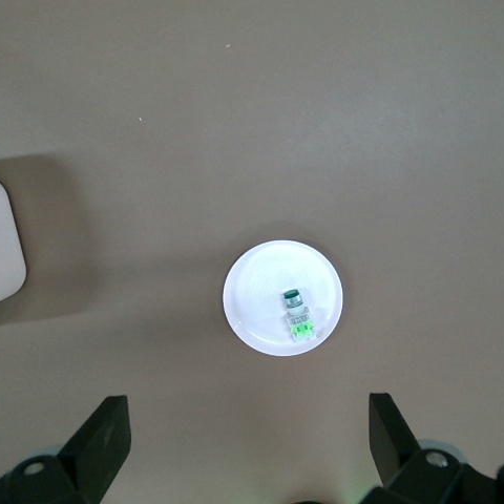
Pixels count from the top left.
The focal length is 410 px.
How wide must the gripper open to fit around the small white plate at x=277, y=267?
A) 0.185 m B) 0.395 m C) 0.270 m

A)

